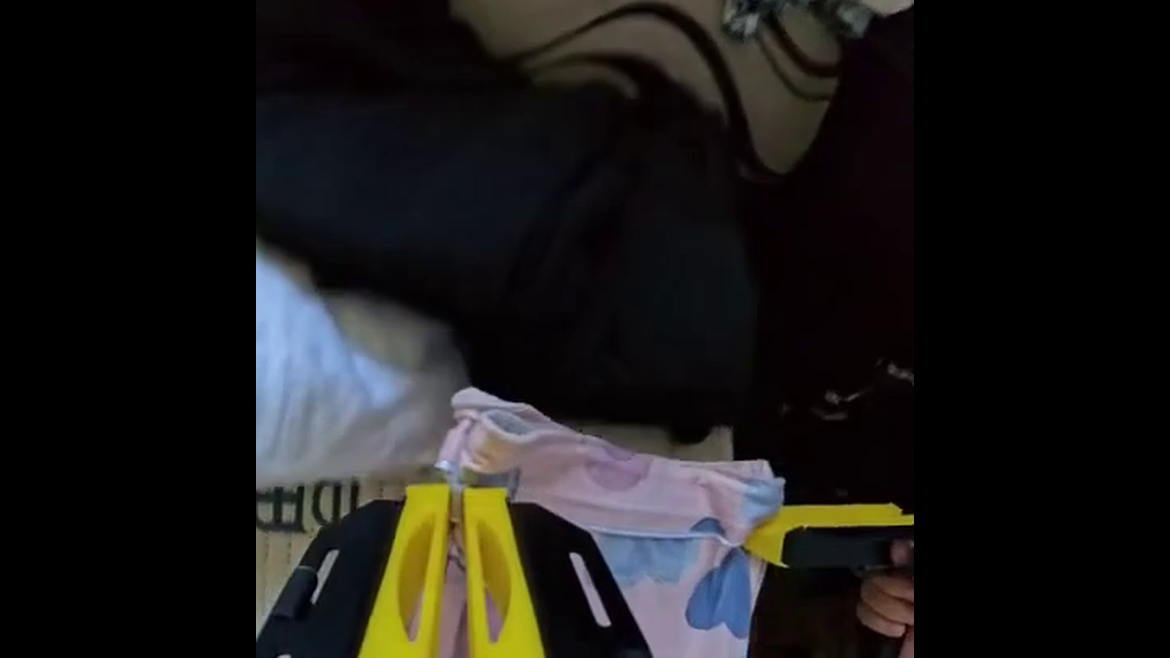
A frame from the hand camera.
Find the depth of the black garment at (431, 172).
It's about 190 mm away.
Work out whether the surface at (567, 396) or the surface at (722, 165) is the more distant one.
The surface at (722, 165) lies farther out.
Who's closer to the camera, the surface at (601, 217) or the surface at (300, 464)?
The closer one is the surface at (300, 464).
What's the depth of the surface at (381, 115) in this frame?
The surface at (381, 115) sits about 212 mm away.
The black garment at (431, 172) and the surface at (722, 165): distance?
About 198 mm.
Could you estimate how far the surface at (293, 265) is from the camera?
I'd say 164 mm.
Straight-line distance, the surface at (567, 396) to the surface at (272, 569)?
182 mm
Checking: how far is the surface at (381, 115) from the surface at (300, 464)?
Straight line: 176 mm.
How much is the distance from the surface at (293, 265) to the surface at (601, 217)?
Approximately 136 mm.
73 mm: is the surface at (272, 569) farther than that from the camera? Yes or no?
Yes
